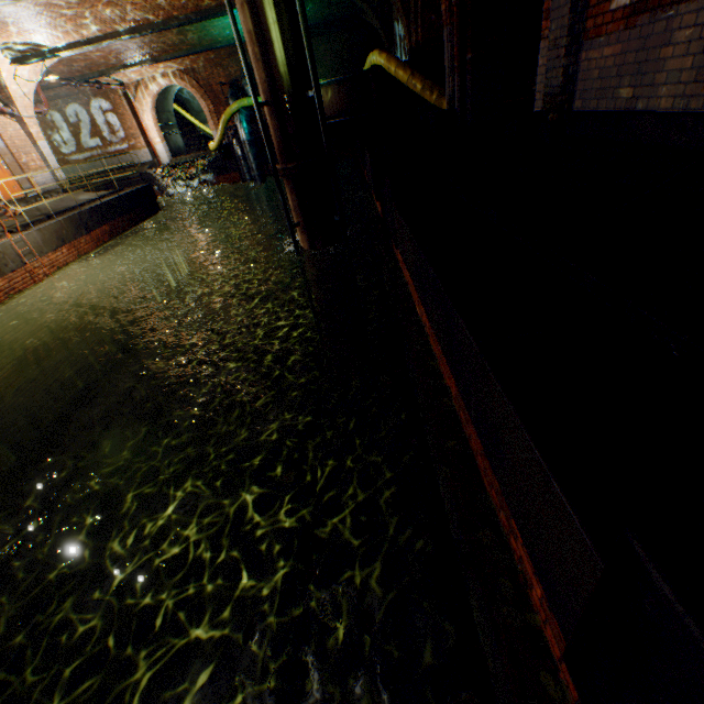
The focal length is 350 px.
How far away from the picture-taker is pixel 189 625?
19.6ft

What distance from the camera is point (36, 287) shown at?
9.57 m

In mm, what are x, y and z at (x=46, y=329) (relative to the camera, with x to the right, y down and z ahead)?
(-8645, -639, 9969)

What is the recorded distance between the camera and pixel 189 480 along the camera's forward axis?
8.31m

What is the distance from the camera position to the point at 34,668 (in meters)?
5.72

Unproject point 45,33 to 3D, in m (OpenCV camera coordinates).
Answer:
(-9.17, -9.53, 10.53)

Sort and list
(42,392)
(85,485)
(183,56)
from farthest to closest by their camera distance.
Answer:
(183,56), (42,392), (85,485)

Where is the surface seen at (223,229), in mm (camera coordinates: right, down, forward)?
(-8055, -7709, 22125)

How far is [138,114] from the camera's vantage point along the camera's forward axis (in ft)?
66.3

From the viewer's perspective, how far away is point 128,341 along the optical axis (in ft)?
42.3

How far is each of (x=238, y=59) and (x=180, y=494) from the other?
22.3m

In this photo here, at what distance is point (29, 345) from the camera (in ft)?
30.8

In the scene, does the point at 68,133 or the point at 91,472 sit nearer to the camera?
the point at 91,472

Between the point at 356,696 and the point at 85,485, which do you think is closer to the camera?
the point at 356,696

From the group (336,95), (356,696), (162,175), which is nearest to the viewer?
(356,696)

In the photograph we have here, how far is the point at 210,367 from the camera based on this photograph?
12242 mm

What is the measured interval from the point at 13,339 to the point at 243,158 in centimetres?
1459

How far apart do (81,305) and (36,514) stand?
6420 millimetres

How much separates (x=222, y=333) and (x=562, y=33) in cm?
1308

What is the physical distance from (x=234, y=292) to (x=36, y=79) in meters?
10.1

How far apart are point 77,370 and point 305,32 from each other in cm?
1080

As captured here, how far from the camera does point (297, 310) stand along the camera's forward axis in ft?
48.9
